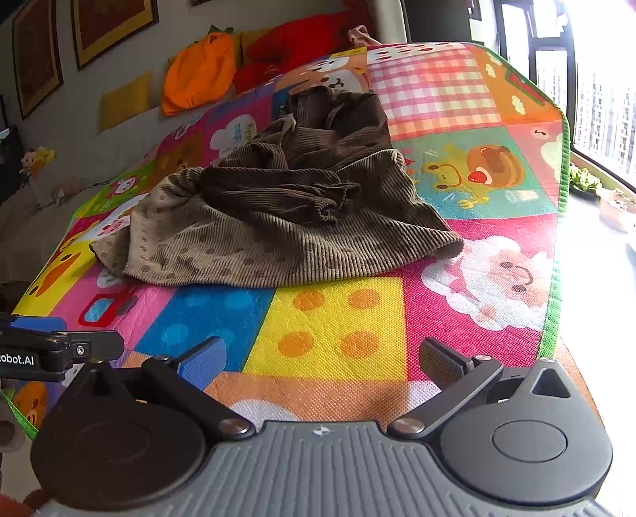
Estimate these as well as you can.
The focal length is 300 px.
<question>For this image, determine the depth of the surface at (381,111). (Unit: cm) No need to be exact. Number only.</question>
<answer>38</answer>
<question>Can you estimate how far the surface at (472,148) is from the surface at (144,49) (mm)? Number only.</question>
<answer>1658</answer>
